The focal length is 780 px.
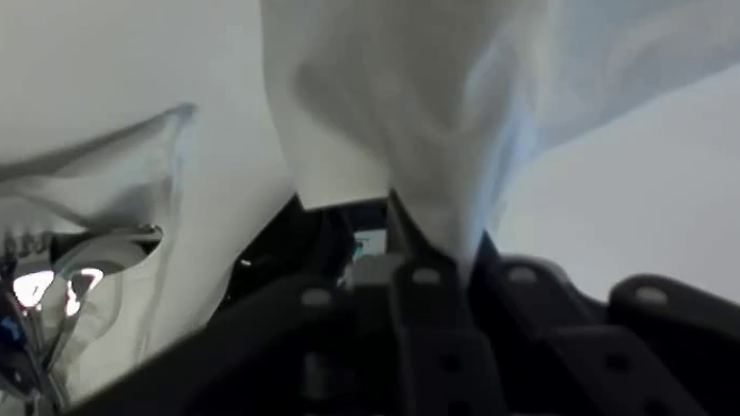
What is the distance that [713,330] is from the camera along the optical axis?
4.67 inches

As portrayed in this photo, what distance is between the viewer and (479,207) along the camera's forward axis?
14.2 centimetres

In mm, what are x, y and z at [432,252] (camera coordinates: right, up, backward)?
(11, -8, -142)

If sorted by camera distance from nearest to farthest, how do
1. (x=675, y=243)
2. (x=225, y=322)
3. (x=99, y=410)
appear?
(x=99, y=410) < (x=225, y=322) < (x=675, y=243)

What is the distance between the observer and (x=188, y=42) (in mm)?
240

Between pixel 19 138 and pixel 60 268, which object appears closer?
pixel 19 138

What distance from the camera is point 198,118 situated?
270 millimetres

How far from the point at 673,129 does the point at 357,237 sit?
0.600ft

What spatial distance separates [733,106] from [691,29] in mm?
263

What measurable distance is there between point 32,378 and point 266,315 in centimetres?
19.4

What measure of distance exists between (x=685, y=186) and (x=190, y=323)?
295mm

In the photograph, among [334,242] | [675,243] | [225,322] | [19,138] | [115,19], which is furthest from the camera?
[675,243]

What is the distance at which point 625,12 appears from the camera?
0.176 metres

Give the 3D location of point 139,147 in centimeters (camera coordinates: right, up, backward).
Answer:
(-8.0, 2.1, -26.3)

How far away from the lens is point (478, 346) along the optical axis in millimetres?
105

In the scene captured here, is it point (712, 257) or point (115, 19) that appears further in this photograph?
point (712, 257)

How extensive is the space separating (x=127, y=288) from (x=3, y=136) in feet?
0.309

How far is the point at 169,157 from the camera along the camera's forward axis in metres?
0.274

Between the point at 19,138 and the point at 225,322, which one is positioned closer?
the point at 225,322

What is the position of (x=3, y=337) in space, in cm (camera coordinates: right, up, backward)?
(-12.5, -4.4, -25.8)

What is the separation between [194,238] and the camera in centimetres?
32.4

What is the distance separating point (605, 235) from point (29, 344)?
0.340m

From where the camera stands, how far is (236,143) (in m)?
0.288
